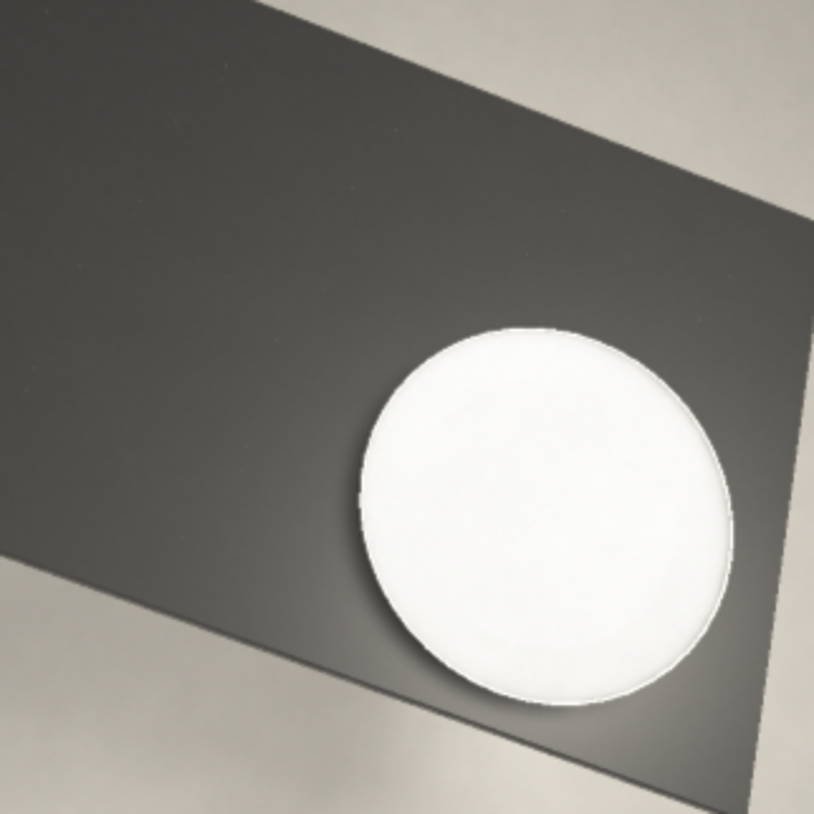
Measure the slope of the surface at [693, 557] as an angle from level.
about 18°
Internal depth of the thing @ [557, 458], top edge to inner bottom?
about 2 cm
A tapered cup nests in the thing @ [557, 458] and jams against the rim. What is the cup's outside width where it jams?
about 26 cm
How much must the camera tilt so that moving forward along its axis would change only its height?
about 23°
